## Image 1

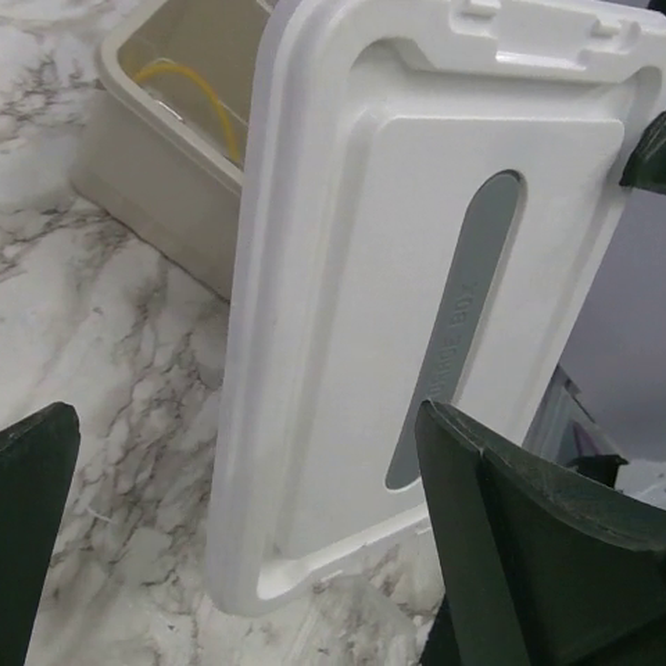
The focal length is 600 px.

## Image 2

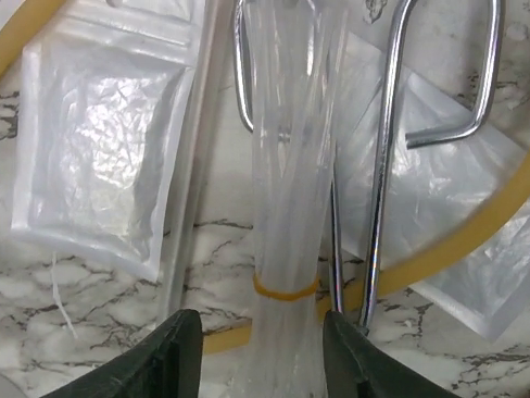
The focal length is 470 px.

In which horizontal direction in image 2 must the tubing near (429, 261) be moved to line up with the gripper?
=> left
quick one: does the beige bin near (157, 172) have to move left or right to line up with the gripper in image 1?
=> right
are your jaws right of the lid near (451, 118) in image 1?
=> no
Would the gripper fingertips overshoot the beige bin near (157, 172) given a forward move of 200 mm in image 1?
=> no
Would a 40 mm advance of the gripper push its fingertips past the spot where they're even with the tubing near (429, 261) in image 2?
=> yes
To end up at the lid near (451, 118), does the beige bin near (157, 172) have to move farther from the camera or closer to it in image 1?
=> closer
